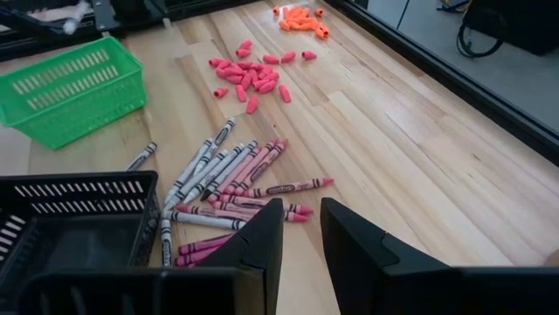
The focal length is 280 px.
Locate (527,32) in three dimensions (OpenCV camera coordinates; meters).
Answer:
(1.584, -0.810, 1.789)

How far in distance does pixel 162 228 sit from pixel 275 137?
0.16 meters

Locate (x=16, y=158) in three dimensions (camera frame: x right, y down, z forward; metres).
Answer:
(-0.310, -0.001, 0.331)

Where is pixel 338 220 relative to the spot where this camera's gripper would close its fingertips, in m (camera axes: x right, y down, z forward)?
(0.008, 0.000, -0.022)

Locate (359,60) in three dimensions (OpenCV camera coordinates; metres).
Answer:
(0.125, -0.153, 0.437)

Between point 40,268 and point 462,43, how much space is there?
7.858 ft

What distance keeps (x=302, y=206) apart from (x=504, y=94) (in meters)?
1.89

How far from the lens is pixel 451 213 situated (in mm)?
270

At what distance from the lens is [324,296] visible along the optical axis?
8.95 inches

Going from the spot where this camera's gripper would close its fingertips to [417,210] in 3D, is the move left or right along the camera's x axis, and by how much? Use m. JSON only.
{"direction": "right", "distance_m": 0.124}

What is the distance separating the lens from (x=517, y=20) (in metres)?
1.78

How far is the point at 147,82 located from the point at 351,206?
0.34m

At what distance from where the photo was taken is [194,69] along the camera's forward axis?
0.43 meters

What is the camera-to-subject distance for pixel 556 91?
160.6 centimetres

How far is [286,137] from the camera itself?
0.34m

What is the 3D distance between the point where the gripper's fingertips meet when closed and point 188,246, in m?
0.18

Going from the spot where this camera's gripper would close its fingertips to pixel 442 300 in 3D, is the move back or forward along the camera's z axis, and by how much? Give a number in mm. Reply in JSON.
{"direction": "back", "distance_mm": 66}

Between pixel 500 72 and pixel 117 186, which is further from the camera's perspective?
pixel 500 72

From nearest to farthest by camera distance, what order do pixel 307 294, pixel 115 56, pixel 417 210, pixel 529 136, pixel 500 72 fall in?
1. pixel 307 294
2. pixel 417 210
3. pixel 529 136
4. pixel 115 56
5. pixel 500 72

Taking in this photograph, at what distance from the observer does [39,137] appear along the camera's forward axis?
0.31 meters

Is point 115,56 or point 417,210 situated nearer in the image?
point 417,210

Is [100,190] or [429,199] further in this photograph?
[429,199]

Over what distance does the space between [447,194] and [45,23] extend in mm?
651

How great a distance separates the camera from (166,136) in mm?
345

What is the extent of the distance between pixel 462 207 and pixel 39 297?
31.9 cm

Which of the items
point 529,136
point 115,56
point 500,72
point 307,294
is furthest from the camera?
point 500,72

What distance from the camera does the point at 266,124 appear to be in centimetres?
35.3
